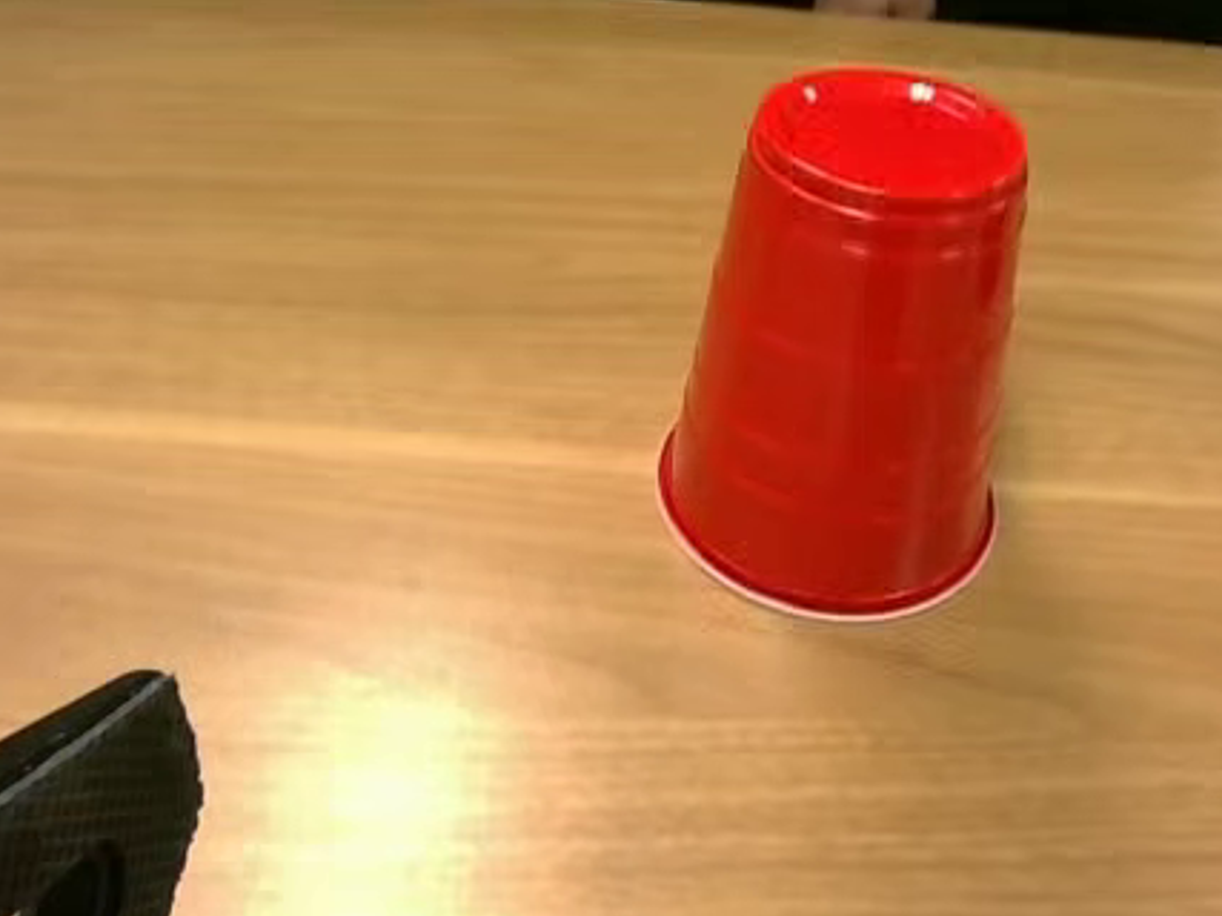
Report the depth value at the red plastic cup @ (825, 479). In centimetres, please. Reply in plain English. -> Looking through the camera, the red plastic cup @ (825, 479) is about 26.3cm away.
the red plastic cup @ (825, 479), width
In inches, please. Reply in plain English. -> Side to side, the width of the red plastic cup @ (825, 479) is about 2.8in.
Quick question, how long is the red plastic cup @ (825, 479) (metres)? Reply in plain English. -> The overall length of the red plastic cup @ (825, 479) works out to 0.134m.
